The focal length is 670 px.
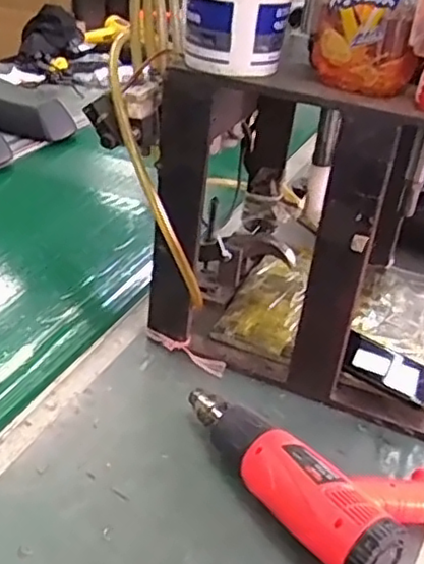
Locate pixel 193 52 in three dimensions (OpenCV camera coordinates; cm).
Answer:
(-2.0, -25.0, 71.7)

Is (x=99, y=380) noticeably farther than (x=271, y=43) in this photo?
Yes

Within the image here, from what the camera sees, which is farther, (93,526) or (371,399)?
(371,399)

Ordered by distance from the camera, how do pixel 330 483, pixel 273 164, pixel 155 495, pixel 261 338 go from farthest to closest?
pixel 273 164, pixel 261 338, pixel 155 495, pixel 330 483

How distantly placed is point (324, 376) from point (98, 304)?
0.37 metres

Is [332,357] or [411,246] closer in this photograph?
[332,357]

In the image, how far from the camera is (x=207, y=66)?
71.2 centimetres

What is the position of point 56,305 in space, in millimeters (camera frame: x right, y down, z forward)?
(-232, 35, 982)

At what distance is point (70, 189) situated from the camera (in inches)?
60.10

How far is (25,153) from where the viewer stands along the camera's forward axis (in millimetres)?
1492

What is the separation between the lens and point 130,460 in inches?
28.77

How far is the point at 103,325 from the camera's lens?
3.213ft

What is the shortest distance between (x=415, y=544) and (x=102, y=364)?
0.42 m

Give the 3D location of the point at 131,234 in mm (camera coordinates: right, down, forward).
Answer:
(-146, -86, 1194)

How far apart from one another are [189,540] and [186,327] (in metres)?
0.31

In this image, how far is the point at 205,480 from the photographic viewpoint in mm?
724

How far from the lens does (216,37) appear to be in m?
0.69

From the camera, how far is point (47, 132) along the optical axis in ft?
4.99

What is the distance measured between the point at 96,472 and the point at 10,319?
0.33m

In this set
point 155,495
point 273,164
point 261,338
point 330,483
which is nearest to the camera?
point 330,483

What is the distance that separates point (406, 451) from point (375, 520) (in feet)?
0.71

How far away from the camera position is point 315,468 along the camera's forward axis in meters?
0.65

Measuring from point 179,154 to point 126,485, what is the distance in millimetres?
371
